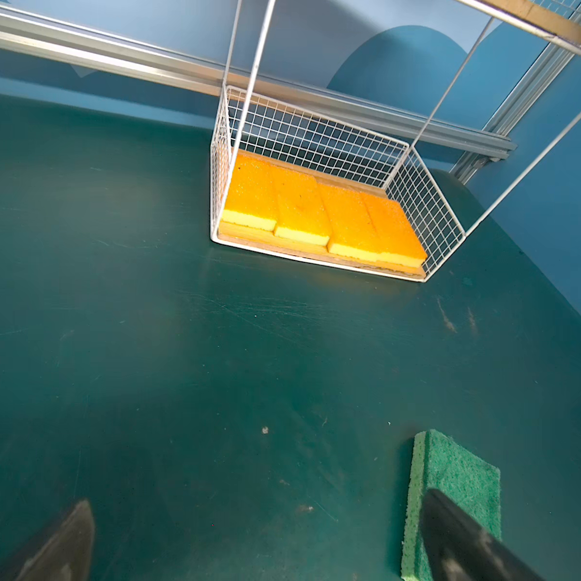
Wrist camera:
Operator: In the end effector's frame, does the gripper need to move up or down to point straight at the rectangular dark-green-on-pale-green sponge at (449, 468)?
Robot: Down.
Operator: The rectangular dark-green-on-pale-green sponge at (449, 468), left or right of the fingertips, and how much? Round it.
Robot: 16 cm to the right.
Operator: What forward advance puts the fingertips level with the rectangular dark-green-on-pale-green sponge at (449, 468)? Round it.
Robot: Roughly 12 cm.
